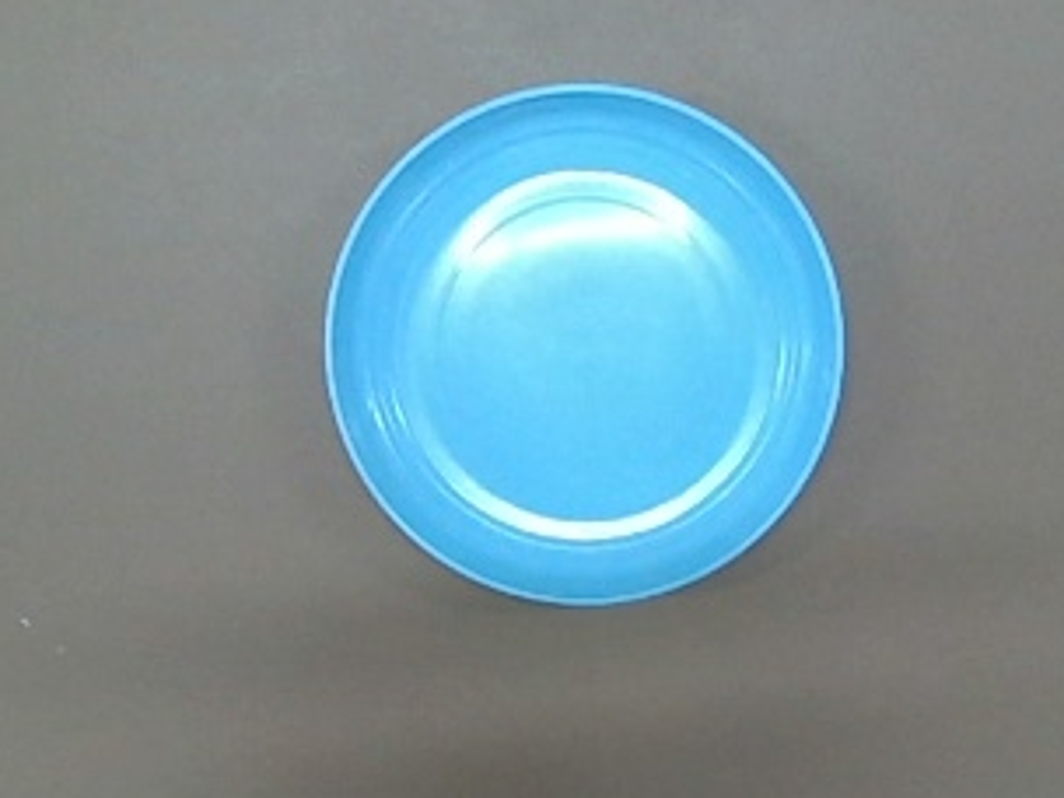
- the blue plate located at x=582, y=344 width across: 0.199 metres
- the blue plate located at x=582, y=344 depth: 0.534 metres
